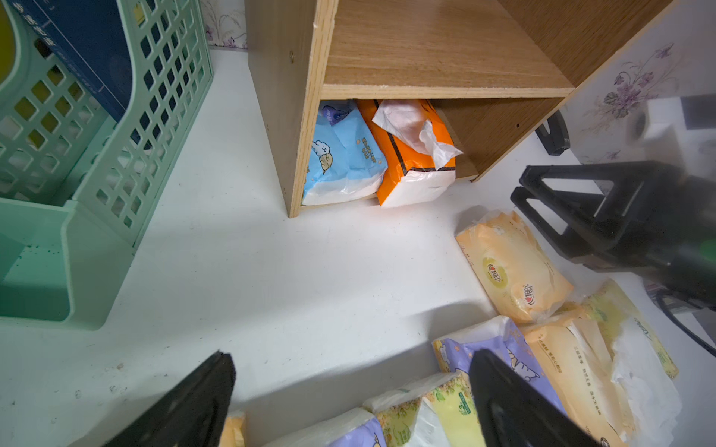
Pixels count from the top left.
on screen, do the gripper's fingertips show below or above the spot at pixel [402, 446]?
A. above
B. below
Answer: A
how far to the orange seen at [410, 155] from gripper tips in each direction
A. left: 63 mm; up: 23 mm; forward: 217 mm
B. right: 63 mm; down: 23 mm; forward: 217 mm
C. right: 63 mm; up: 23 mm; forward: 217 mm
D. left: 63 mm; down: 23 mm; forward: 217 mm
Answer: C
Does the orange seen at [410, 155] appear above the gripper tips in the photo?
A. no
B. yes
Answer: B
